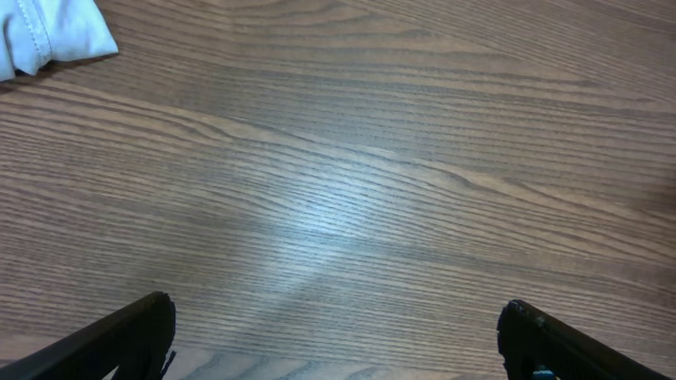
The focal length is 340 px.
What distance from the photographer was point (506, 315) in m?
0.093

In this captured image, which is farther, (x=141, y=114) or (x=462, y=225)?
(x=462, y=225)

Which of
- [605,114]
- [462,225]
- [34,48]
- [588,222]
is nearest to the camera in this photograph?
[34,48]

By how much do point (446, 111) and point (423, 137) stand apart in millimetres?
34

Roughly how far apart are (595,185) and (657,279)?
0.350ft

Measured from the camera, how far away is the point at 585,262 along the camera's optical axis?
306mm

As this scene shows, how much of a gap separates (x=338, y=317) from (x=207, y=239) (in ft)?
0.355

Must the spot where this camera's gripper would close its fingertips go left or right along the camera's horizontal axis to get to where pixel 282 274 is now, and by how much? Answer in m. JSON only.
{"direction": "left", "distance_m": 0.039}

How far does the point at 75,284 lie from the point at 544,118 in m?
0.395

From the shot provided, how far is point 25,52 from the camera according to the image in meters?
0.201

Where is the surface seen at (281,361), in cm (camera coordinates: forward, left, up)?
(23.5, 4.0, -11.7)

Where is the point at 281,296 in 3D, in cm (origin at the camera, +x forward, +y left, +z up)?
(24.1, 4.0, -7.4)

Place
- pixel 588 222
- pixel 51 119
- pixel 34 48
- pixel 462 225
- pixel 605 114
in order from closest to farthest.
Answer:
1. pixel 34 48
2. pixel 51 119
3. pixel 462 225
4. pixel 588 222
5. pixel 605 114

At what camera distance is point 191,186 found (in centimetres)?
23.8

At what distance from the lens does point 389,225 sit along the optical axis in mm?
268

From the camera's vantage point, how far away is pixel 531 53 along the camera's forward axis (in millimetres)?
328

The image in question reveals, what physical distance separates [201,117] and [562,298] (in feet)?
1.086

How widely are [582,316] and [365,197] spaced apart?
220 millimetres

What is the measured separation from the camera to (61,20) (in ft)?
0.678

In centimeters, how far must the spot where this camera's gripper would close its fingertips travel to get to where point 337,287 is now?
16.0

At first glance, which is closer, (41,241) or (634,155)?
(41,241)

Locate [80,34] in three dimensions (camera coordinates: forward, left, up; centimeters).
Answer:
(21.6, 16.4, 10.0)

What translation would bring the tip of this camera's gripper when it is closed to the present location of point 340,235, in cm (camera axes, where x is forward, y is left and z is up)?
(16.2, -0.2, 0.0)

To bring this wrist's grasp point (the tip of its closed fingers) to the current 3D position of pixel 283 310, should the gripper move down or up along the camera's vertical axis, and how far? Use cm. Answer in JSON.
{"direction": "down", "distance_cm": 5.0}

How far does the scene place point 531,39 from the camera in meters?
0.331

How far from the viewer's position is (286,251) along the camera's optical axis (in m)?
0.247

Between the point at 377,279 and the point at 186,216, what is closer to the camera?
the point at 186,216
